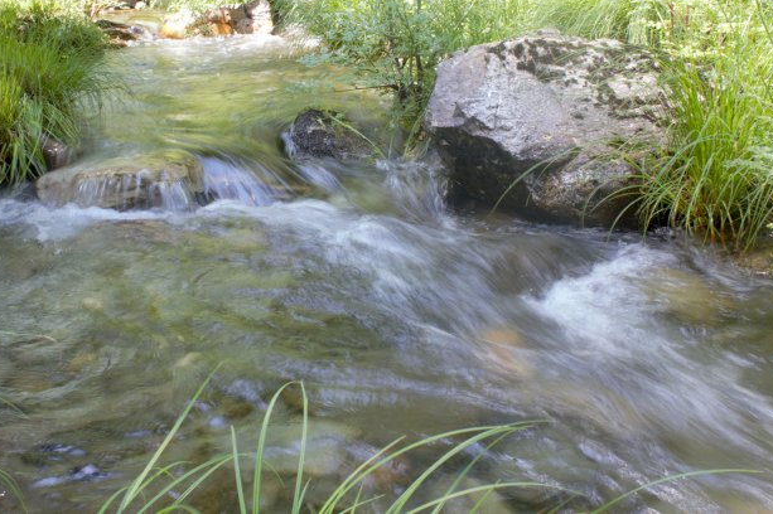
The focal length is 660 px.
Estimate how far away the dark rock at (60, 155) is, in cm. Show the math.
Edge pixels: (42, 153), (75, 153)
Real size ≈ 23.3 cm
Apparent size = 75 - 42 = 33 px
Distance from the camera = focal length * real size / apparent size = 660 * 23.3 / 33 = 466.0 cm
